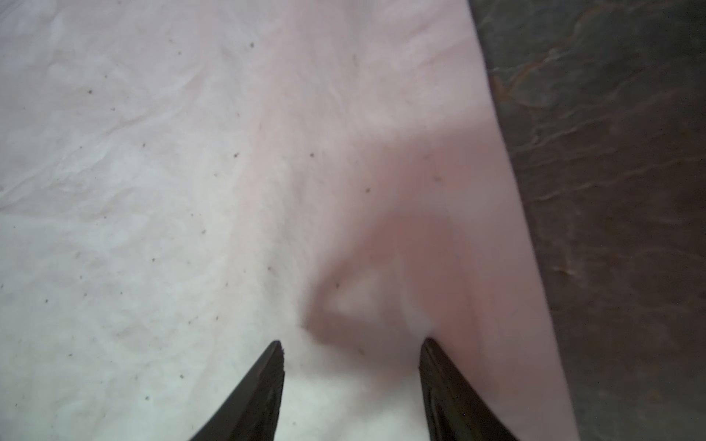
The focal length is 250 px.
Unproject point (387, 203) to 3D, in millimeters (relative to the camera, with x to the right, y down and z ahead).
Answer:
(16, -5, 101)

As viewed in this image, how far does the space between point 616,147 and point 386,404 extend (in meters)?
0.121

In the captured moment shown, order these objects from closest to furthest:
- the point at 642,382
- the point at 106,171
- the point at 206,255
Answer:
the point at 642,382, the point at 206,255, the point at 106,171

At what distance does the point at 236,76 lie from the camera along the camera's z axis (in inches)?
4.64

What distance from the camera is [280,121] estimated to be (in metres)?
0.111

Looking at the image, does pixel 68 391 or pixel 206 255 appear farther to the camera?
pixel 68 391

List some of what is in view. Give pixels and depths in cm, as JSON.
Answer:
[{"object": "white cloth", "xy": [191, 229], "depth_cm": 12.4}]

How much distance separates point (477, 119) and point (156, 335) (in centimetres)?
18.0

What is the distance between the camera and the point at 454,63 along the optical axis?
9.4 cm

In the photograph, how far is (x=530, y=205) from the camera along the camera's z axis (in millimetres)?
88

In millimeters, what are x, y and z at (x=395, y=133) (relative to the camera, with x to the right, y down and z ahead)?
(19, -31, 99)

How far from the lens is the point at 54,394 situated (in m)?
0.153

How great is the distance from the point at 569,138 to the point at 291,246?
0.112m

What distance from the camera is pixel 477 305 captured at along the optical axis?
0.093 metres

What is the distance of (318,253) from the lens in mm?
109

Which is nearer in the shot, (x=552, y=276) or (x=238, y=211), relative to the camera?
(x=552, y=276)

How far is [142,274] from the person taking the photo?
13.3 centimetres

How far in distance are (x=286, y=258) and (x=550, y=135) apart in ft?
0.364
